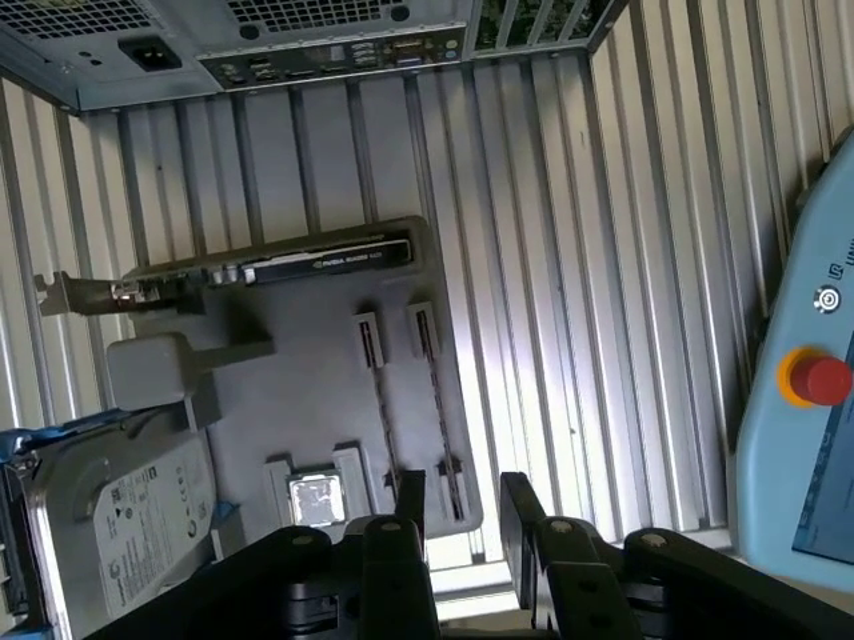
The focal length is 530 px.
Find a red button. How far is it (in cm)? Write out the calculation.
Pixel: (822, 379)
Opposite edges: (821, 355), (821, 404)
Size in pixels = 404 - 355 = 49 px
True size: about 2.8 cm
Depth = focal length * true size / size in pixels = 530 * 2.8 / 49 = 30.3 cm
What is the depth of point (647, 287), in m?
0.360
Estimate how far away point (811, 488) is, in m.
0.322
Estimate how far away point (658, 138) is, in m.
0.356
